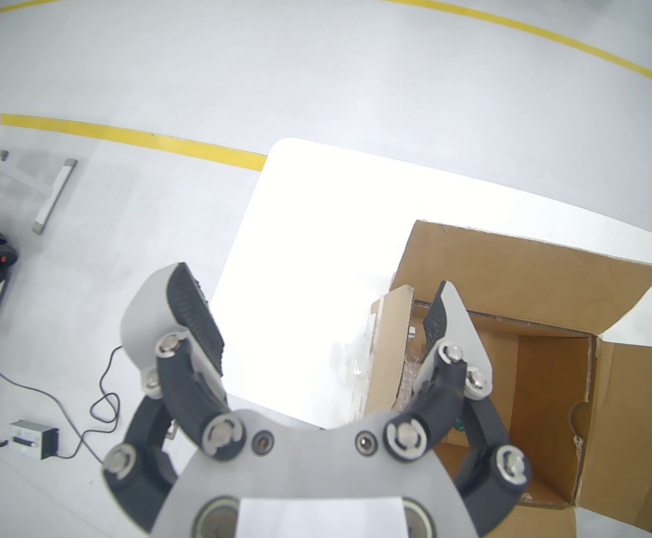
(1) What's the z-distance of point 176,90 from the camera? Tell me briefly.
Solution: The image puts point 176,90 at a depth of 1.4 m.
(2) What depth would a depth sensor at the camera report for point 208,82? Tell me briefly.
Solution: Looking through the camera, point 208,82 is about 1.4 m away.
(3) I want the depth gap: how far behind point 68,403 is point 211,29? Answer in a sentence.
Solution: Measured from the camera, point 211,29 sits behind point 68,403 by 0.5 m.
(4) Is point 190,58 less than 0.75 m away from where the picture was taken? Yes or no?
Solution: no
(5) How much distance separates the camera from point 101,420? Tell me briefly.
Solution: Looking through the camera, point 101,420 is about 1.1 m away.
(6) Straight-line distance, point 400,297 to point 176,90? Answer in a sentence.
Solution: A straight line from point 400,297 to point 176,90 would be 1.9 m long.
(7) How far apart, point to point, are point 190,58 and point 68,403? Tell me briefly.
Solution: The straight-line distance between point 190,58 and point 68,403 is 2.1 m.
